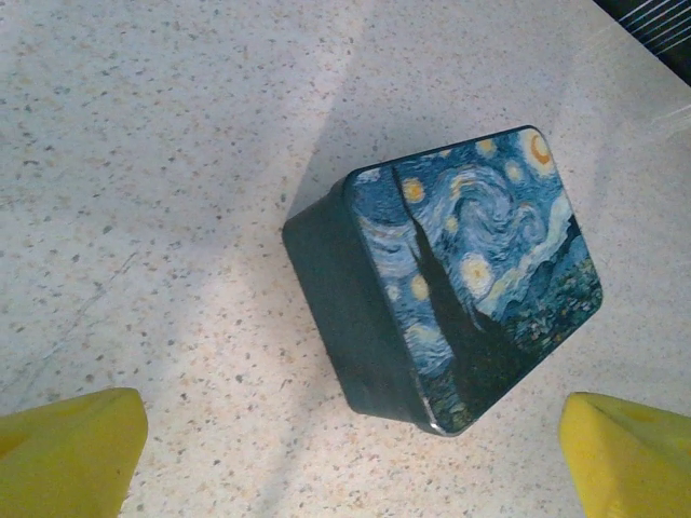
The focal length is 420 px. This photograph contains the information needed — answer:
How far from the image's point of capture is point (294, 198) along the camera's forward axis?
254 millimetres

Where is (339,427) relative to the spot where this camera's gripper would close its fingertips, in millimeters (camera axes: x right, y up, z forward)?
(-5, -62, 146)

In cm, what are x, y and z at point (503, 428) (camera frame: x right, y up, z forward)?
(11.7, -12.6, 30.7)

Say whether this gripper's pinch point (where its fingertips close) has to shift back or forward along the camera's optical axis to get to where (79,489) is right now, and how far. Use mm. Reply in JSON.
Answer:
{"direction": "back", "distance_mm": 20}

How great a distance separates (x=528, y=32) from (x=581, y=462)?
0.484m

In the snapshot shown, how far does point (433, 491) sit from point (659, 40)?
2.410ft

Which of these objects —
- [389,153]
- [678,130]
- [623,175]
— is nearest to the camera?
[389,153]

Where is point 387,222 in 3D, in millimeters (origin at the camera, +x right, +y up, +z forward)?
(19, 16, 190)

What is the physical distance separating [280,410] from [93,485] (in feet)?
0.499

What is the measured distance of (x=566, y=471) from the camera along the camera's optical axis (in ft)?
1.100

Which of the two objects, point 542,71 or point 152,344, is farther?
point 542,71

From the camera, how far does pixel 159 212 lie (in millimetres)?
211

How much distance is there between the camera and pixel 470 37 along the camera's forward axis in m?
0.388

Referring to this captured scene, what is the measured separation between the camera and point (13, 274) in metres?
0.175

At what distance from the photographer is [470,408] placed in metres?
0.194

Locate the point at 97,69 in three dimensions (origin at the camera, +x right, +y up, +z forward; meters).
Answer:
(-0.125, 0.095, 0.209)

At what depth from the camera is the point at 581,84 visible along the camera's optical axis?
489 millimetres

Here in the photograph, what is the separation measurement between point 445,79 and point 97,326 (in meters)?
0.316

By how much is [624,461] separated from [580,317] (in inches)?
8.14

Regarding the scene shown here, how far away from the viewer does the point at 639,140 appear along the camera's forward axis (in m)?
0.545

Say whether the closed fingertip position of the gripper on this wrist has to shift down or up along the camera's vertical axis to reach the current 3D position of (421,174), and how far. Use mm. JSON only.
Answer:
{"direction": "up", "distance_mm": 76}

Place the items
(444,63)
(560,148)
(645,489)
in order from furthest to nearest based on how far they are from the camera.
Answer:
(560,148) → (444,63) → (645,489)

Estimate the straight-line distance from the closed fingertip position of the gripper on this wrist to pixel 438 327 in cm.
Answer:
10.9

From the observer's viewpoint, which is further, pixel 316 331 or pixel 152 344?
pixel 316 331

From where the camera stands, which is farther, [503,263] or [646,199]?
[646,199]

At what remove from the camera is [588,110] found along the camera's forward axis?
48.6cm

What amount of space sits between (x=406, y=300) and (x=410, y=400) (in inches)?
1.78
